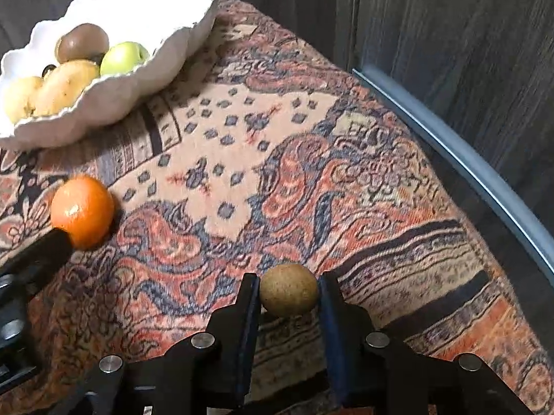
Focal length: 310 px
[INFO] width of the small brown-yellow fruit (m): 0.021
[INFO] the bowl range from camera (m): 0.184
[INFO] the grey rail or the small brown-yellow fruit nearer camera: small brown-yellow fruit
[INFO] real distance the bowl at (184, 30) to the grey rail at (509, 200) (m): 0.309
